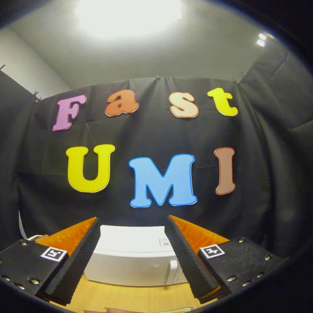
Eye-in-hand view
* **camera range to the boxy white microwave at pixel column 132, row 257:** 314 mm
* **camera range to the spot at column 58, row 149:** 731 mm
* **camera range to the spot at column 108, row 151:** 738 mm
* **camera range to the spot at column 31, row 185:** 639 mm
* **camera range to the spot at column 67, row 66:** 1412 mm
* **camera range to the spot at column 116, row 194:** 680 mm
